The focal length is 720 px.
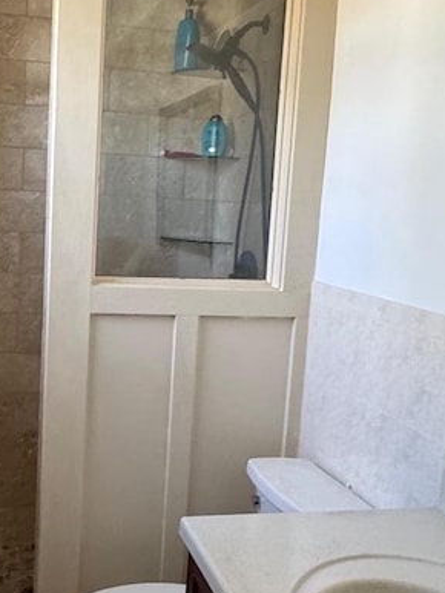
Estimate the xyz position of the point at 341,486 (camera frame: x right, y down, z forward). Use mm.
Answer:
(303, 498, 1906)

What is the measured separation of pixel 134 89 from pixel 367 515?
1378mm

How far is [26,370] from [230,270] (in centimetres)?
114

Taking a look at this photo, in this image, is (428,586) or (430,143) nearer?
(428,586)

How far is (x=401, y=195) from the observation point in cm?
174

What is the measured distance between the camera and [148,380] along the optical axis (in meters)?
2.09

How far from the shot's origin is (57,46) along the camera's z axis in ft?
6.20

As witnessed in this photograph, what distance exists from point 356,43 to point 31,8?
4.63 ft

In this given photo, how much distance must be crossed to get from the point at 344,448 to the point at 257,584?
0.86m

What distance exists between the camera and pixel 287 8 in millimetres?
2145

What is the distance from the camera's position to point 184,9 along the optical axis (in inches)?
83.9

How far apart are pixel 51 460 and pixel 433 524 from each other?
105 centimetres

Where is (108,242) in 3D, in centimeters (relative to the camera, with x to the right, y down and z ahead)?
(-35, -16, 212)

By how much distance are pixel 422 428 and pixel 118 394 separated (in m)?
0.86

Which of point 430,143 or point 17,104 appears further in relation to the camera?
point 17,104

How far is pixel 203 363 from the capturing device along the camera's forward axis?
2149 mm

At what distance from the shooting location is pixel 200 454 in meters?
2.18

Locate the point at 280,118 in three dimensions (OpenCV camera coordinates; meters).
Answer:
(0.16, -0.53, 2.18)

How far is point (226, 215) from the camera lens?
89.3 inches

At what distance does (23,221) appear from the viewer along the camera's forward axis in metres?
2.83

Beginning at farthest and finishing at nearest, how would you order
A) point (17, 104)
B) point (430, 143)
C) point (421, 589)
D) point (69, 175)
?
point (17, 104), point (69, 175), point (430, 143), point (421, 589)

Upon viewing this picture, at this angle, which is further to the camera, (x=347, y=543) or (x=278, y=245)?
(x=278, y=245)

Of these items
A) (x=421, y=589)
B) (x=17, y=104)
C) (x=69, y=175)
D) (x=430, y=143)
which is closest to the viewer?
(x=421, y=589)
